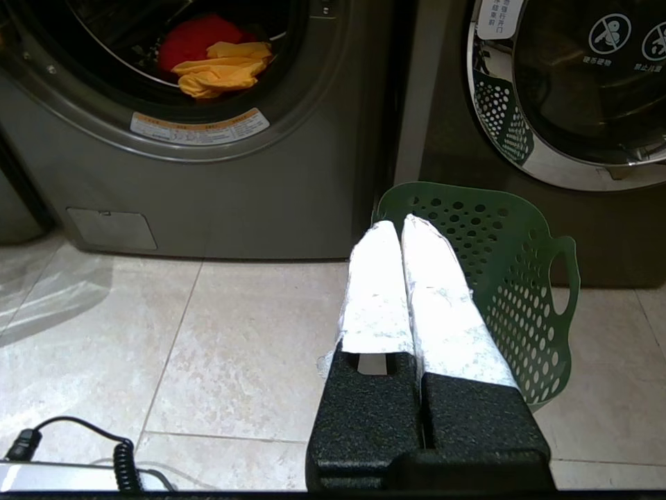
Which has the larger depth value, the spot at (458, 26) or the spot at (275, 476)?
A. the spot at (275, 476) B. the spot at (458, 26)
Answer: A
Let me know the depth of the basket at (520, 291).
A. 30.2 inches B. 53.7 inches
Answer: A
Give me the range from the camera to the spot at (644, 187).
A. 18.2 inches B. 29.8 inches C. 48.9 inches D. 11.1 inches
Answer: B
Tell me the distance from the viewpoint to the spot at (40, 122).
A. 31.9 inches B. 14.6 inches C. 69.7 inches D. 6.7 inches
Answer: A
the camera and the spot at (334, 152) more than 20 inches apart?
A. No B. Yes
Answer: B
